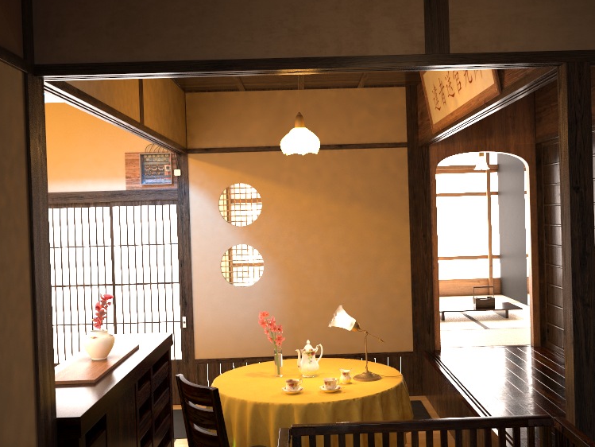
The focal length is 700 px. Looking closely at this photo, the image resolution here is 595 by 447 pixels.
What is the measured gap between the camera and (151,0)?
2987 millimetres

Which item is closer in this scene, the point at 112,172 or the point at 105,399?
the point at 105,399

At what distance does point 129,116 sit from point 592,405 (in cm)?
323

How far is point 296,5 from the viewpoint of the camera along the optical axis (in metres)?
2.98

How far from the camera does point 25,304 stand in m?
2.86

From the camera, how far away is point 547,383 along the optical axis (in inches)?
214

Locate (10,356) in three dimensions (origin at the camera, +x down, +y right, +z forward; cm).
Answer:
(50, -108, 270)

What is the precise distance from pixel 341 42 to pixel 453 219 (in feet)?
41.8

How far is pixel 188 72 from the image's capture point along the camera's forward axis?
9.83 ft

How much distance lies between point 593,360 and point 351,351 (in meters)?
4.04

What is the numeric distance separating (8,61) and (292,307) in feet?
14.9

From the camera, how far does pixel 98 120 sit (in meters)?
6.89

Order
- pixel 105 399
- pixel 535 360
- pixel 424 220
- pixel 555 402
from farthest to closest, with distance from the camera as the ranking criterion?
pixel 424 220 > pixel 535 360 > pixel 555 402 > pixel 105 399

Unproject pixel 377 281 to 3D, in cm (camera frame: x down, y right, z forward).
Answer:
(57, 79, 689)

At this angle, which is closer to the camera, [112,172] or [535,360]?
[535,360]

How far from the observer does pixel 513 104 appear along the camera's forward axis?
6847mm

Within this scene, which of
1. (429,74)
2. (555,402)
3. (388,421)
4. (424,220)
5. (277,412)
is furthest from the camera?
(424,220)

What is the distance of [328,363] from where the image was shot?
5289 mm

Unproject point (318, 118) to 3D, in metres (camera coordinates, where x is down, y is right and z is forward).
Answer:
(-1.03, 0.20, 6.87)

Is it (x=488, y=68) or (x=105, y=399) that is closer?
(x=488, y=68)

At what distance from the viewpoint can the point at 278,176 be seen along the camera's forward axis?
271 inches

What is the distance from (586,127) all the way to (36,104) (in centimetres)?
234

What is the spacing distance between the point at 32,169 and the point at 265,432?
7.22 ft
